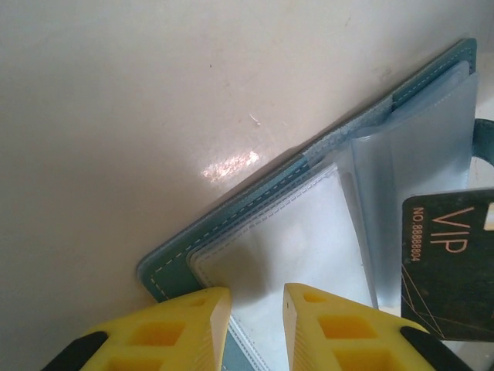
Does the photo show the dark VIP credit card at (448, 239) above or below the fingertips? above
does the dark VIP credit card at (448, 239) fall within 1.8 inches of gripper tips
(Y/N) N
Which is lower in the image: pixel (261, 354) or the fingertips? pixel (261, 354)
